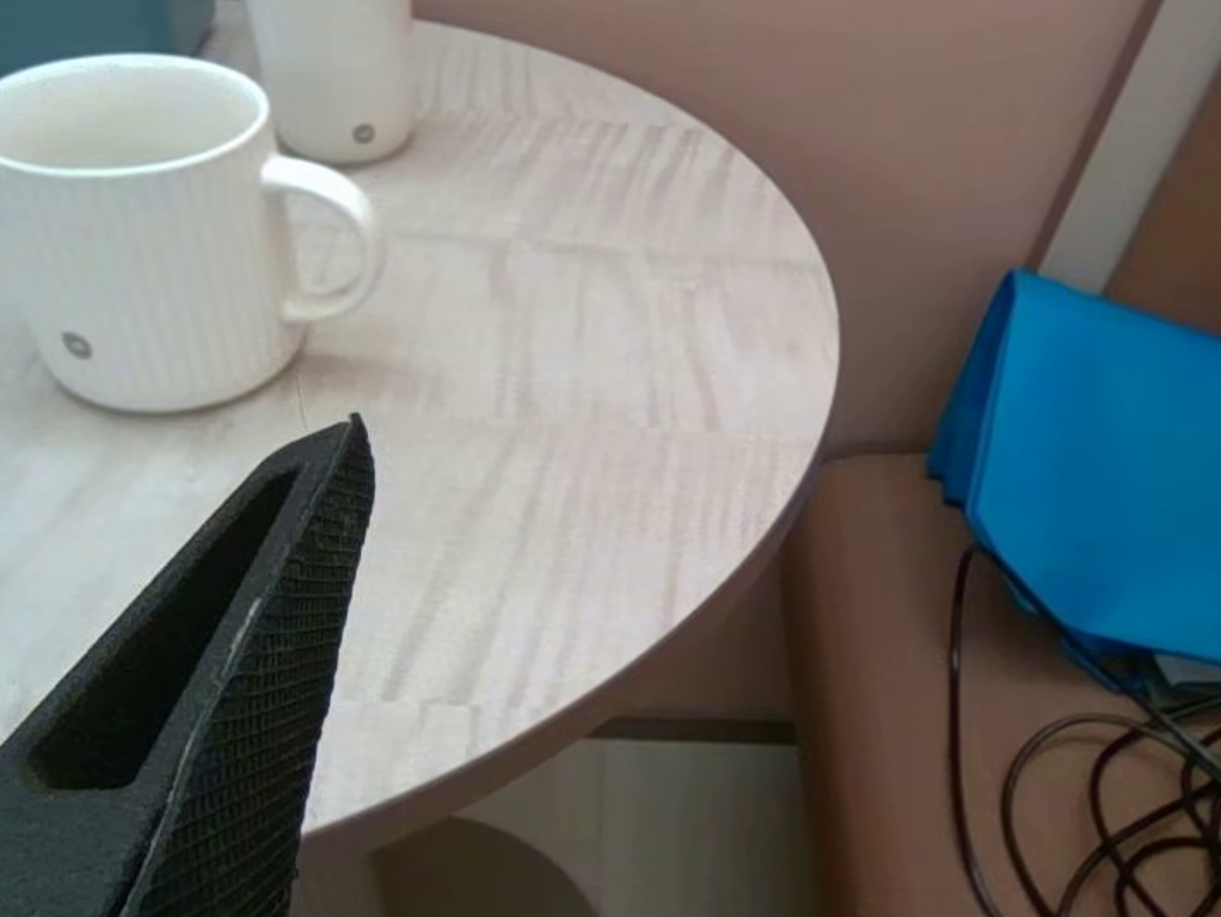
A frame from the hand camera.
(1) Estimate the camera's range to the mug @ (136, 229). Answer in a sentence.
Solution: Measured from the camera, the mug @ (136, 229) is 332 millimeters away.
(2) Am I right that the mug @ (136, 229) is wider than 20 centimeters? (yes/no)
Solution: no
